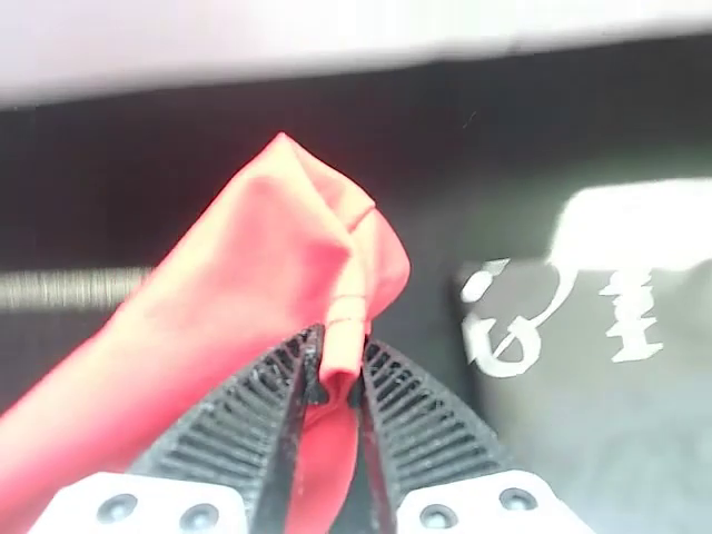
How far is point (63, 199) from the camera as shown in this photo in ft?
1.04

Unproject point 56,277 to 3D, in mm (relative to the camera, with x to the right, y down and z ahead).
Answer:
(-188, 6, 304)

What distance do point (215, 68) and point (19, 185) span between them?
146 millimetres

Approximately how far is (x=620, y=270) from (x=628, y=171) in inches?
2.64

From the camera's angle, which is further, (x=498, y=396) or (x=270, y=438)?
(x=498, y=396)

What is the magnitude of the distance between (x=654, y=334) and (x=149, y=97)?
1.091 ft

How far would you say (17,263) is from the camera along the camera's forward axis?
0.31 metres

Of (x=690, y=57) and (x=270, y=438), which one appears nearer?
(x=270, y=438)

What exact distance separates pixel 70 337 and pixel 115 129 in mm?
135

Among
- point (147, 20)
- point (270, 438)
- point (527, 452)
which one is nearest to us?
point (270, 438)

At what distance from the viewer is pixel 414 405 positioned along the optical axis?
10.3 centimetres

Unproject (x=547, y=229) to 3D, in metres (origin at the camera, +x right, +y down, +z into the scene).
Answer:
(0.104, -0.022, 0.291)

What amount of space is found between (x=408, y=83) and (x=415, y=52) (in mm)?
24

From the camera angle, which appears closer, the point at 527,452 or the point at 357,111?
the point at 527,452

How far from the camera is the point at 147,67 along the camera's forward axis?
336 mm

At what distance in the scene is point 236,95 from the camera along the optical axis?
1.076ft

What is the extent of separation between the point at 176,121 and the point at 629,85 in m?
0.29

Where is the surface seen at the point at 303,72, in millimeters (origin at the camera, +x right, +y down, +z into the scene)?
(-43, -128, 330)

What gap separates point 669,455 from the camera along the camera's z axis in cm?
23.6

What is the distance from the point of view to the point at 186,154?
0.32 meters

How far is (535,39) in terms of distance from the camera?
1.066ft

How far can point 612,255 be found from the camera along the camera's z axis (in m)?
0.28

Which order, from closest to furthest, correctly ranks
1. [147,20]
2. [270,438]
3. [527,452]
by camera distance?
[270,438], [527,452], [147,20]
